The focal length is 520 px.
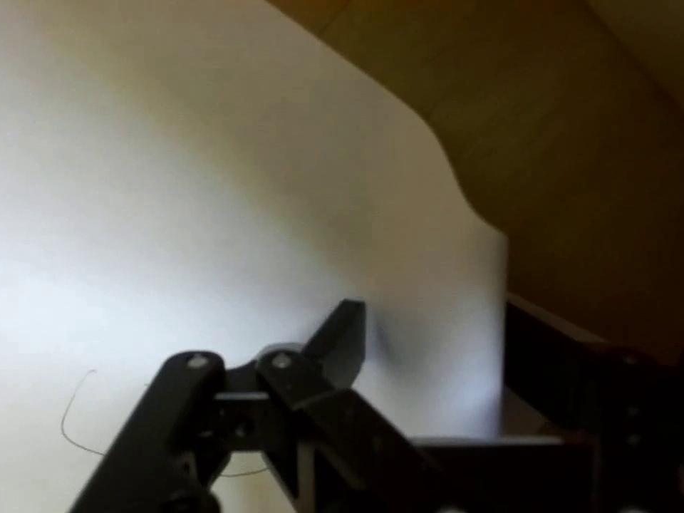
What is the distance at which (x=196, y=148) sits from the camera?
133mm

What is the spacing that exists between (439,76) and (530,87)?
0.076 ft

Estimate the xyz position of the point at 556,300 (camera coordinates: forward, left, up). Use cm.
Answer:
(16.1, -6.5, -1.3)

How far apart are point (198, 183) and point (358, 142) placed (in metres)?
0.043

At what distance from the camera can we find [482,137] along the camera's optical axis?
0.452 ft

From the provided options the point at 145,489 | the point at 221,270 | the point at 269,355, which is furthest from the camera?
the point at 221,270

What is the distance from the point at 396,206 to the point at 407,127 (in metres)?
0.021

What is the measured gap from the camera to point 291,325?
6.13 inches

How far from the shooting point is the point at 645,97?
13.6 cm

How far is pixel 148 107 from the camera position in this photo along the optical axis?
12.8 cm

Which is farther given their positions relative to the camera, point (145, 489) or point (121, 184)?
point (121, 184)

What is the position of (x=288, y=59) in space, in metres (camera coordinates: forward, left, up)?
(0.124, 0.013, 0.047)

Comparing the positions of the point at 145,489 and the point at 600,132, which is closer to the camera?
the point at 145,489

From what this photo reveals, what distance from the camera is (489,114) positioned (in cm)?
13.5

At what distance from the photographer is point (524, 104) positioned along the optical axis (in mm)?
135

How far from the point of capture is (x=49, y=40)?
4.73 inches

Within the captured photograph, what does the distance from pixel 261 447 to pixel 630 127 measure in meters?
0.123

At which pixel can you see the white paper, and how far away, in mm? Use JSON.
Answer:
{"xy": [120, 213], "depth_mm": 140}
